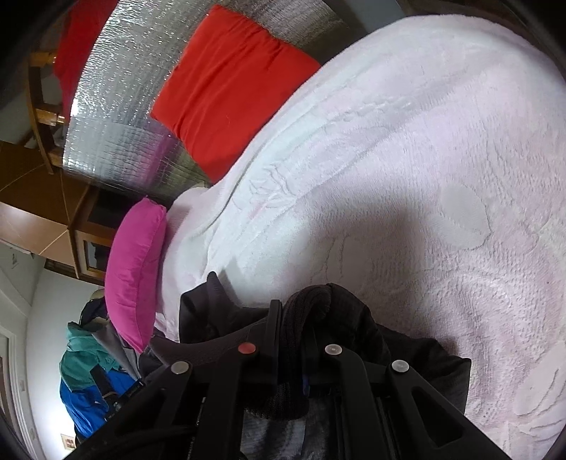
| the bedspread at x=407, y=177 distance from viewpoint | 14 centimeters |
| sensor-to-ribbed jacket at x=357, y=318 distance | 12 centimeters |
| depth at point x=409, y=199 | 14 centimeters |
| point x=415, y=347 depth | 11 centimeters |
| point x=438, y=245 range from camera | 12 centimeters |
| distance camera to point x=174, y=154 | 68 centimeters |
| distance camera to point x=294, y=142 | 27 centimeters |
